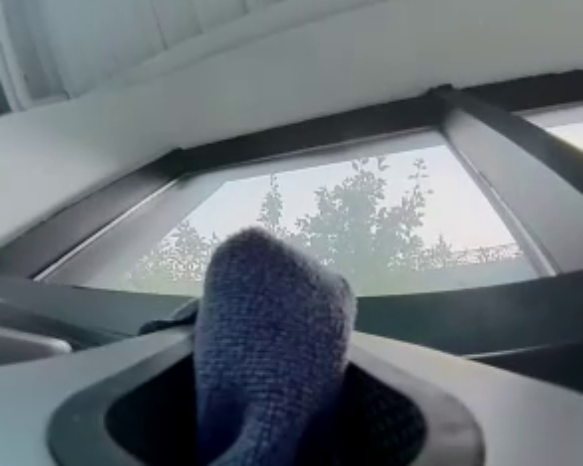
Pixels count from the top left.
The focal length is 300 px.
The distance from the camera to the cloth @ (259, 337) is 7.6 cm.
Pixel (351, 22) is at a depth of 71.9 cm.
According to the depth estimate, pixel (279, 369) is 7.5 cm from the camera.
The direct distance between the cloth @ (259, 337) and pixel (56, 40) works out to 202.1 cm.
